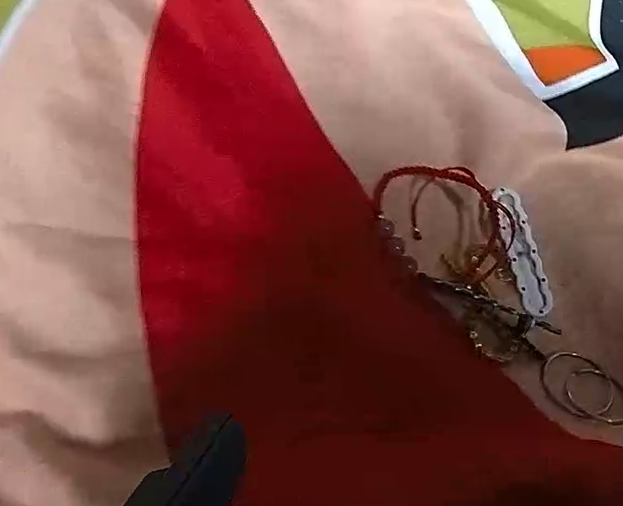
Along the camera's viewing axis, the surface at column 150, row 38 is 19.4 cm out.
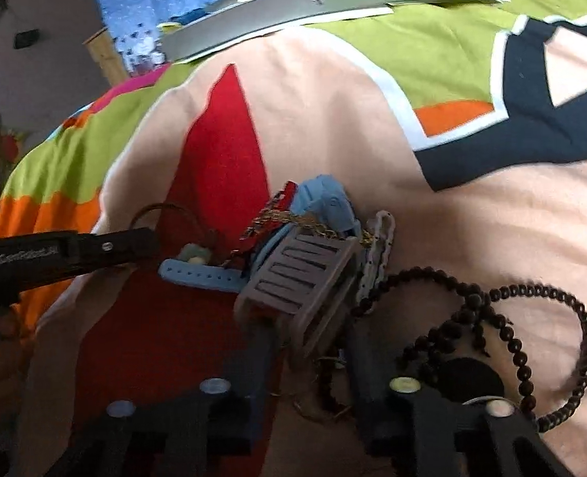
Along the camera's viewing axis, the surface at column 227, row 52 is 26.8 cm out.
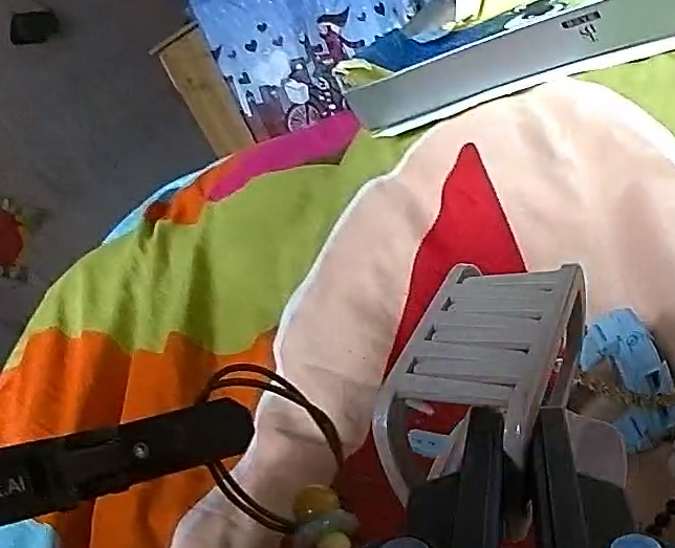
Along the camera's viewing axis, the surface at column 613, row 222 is 29.5 cm out.
